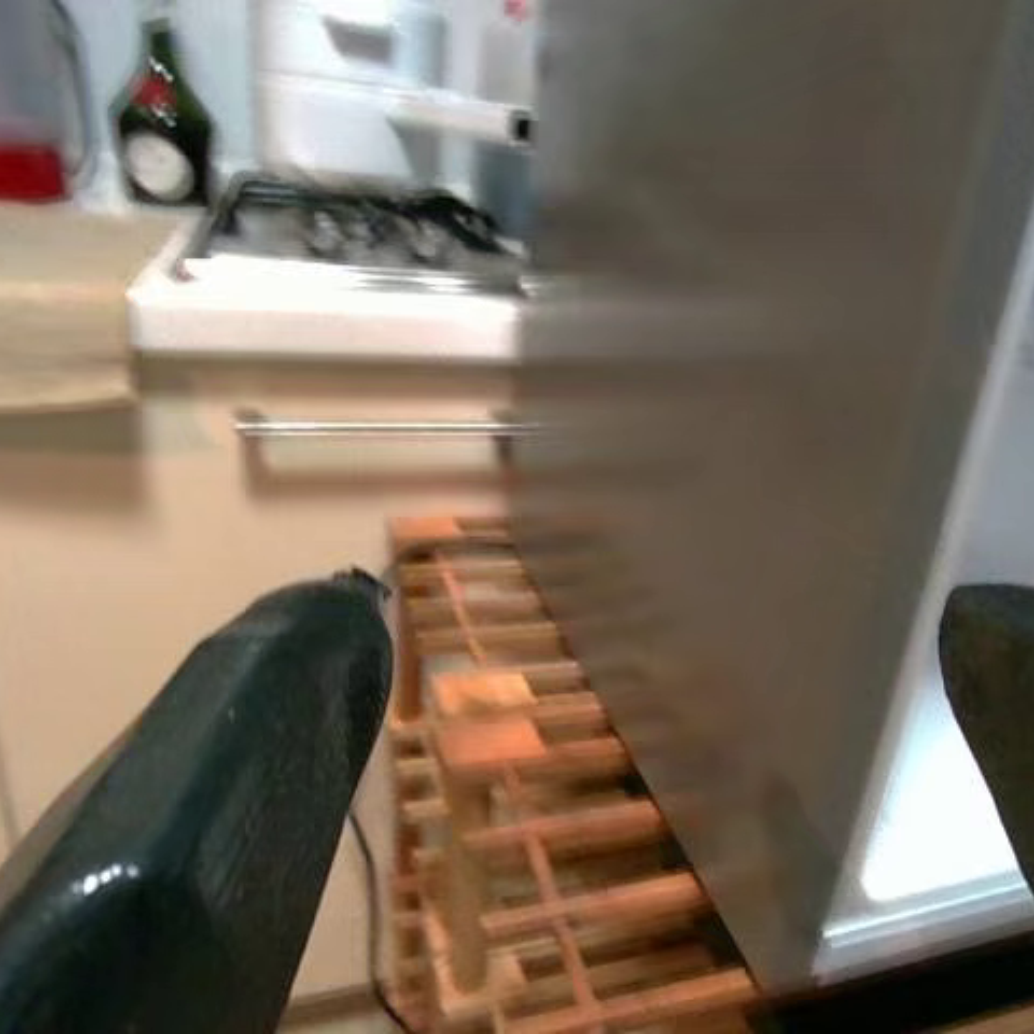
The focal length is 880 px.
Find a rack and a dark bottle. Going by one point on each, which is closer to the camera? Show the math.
Rack: at (543, 914), depth ≈ 34.4 cm
Dark bottle: at (162, 119), depth ≈ 87.2 cm
Depths: 34.4 < 87.2
Closer to the camera: rack
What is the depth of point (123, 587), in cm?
62.1
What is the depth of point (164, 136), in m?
0.873
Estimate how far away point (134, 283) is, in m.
0.547
